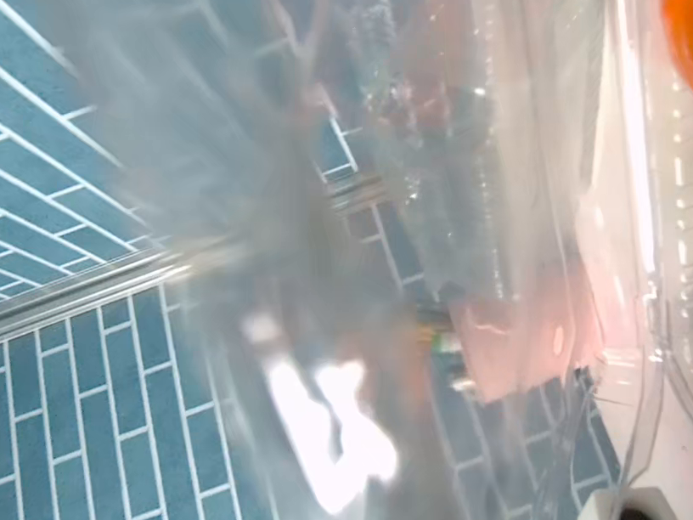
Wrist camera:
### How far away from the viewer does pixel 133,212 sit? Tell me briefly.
Somewhere near 69.2 centimeters.

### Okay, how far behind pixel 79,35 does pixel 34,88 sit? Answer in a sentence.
Pixel 34,88 sits 9.5 centimeters further back.

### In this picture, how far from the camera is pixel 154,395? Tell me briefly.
Roughly 74.5 centimeters from the viewpoint.

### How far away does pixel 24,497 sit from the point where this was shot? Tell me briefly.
Estimated at 74.9 centimeters.

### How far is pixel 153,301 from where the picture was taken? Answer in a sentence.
Its depth is about 78.0 centimeters.

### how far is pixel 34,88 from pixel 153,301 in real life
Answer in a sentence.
I'd say 32.7 centimeters.

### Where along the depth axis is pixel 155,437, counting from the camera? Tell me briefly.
73.0 centimeters, roughly.

